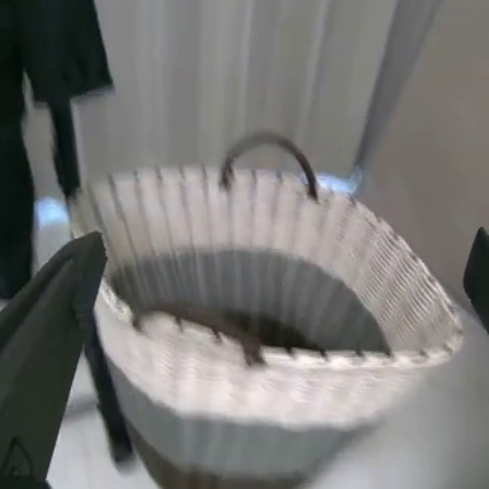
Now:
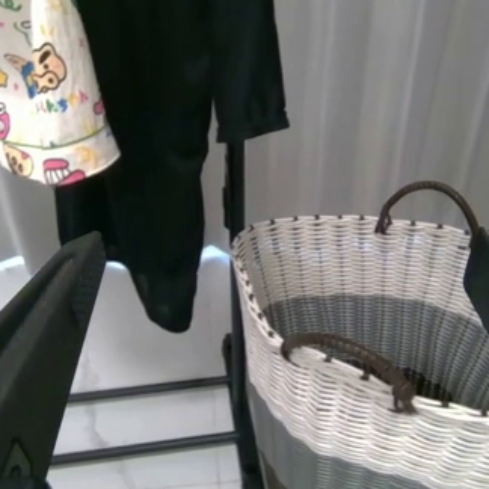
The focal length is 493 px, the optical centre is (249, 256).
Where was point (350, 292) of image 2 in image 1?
[200, 246]
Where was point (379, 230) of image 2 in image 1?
[223, 184]
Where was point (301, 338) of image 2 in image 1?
[151, 309]
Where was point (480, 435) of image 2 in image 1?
[326, 379]
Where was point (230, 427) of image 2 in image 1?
[92, 398]
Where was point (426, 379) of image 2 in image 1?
[276, 321]
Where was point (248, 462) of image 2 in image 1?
[113, 427]
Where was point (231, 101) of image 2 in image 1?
[44, 64]
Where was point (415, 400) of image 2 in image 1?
[265, 355]
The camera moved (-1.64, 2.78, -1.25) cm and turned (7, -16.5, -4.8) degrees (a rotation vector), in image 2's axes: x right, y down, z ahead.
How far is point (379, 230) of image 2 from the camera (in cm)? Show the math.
In image 1: (223, 184)
Lens distortion: small
With the camera's turn undone = (223, 184) rotated by (-7, 16.5, 4.8) degrees = (370, 248)
Disparity in y = 248 - 230 = 18 px
Pixels from centre = 248 - 256 = -8 px
Depth = (focal length · move down - pixels from centre · move ahead) / disparity = (493 · 2.78 - (-8) · (-1.25)) / 18 = (1370.54 - 10) / 18 = 1360.54 / 18 = 75.6 cm
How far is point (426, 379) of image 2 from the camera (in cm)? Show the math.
In image 1: (276, 321)
Lens distortion: small
With the camera's turn undone = (276, 321) rotated by (-7, 16.5, 4.8) degrees = (419, 398)
Disparity in y = 398 - 379 = 19 px
Pixels from centre = 398 - 256 = 142 px
Depth = (focal length · move down - pixels from centre · move ahead) / disparity = (493 · 2.78 - 142 · (-1.25)) / 19 = (1370.54 - (-177.5)) / 19 = 1548.04 / 19 = 81.5 cm
